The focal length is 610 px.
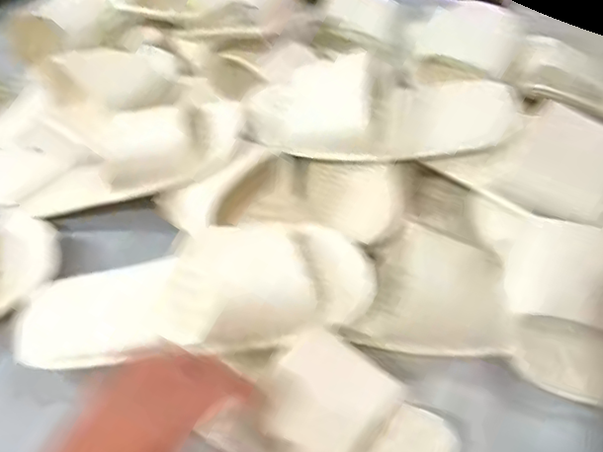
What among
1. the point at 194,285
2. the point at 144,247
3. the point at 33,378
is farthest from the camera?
the point at 144,247

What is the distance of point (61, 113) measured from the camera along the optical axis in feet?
2.009

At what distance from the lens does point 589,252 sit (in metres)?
0.452

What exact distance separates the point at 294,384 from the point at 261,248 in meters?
0.123

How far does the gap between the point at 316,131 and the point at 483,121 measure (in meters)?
0.144

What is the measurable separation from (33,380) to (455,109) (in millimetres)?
402

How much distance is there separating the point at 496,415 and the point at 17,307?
14.26 inches

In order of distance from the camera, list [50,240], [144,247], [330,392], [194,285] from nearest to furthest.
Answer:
[330,392] → [194,285] → [50,240] → [144,247]

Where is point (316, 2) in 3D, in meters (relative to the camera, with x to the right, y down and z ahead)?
(0.021, -0.311, 0.850)

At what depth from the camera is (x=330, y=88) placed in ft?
1.765

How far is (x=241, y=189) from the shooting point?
51.3 cm

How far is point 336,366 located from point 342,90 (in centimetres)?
25.9

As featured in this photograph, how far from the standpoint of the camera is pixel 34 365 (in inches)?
16.66

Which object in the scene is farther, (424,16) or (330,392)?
(424,16)

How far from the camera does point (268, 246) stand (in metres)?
0.460

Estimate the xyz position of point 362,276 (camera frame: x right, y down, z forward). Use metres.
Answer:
(0.047, 0.039, 0.474)

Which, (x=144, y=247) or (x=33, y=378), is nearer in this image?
(x=33, y=378)

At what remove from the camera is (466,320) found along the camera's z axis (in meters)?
0.466

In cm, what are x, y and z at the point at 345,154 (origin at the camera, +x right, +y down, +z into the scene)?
(3.8, -6.2, 53.1)

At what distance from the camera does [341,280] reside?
1.519ft

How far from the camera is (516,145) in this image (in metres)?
0.505

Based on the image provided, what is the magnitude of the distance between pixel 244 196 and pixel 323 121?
9.4 centimetres

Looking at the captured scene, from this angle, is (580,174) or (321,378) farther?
(580,174)
